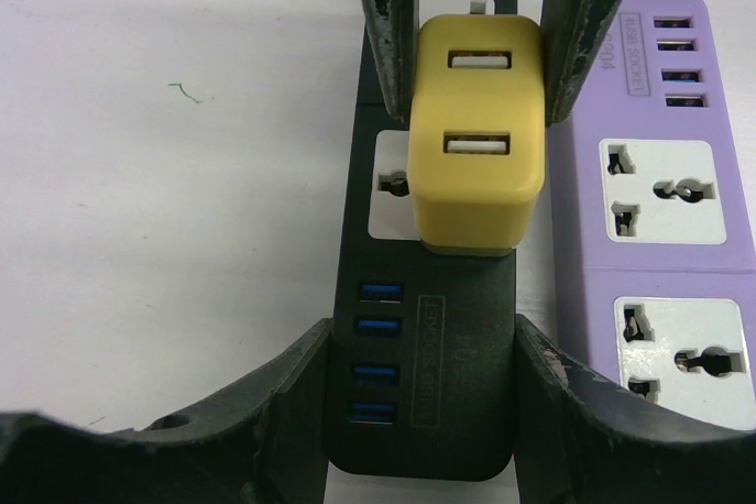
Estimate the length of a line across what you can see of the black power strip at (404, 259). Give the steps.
True size ≈ 4.7 cm
Opposite edges: (340, 255), (514, 267)
Size in pixels = sqrt((514 - 340)^2 + (267 - 255)^2) = 174 px
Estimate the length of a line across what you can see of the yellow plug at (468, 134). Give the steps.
True size ≈ 2.5 cm
Opposite edges: (409, 134), (544, 134)
Size in pixels = 544 - 409 = 135 px
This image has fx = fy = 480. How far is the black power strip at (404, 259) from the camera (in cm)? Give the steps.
Distance from the camera = focal length * true size / size in pixels = 480 * 4.7 / 174 = 13.0 cm
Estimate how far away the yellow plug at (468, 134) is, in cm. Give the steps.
Distance from the camera = focal length * true size / size in pixels = 480 * 2.5 / 135 = 8.9 cm
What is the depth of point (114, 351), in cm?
15.8
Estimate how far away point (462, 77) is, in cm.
9.1
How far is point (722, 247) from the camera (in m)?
0.132
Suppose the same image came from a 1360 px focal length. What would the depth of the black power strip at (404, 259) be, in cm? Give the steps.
Distance from the camera = focal length * true size / size in pixels = 1360 * 4.7 / 174 = 36.7 cm
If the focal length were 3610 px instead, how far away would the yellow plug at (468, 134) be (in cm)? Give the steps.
Distance from the camera = focal length * true size / size in pixels = 3610 * 2.5 / 135 = 66.9 cm
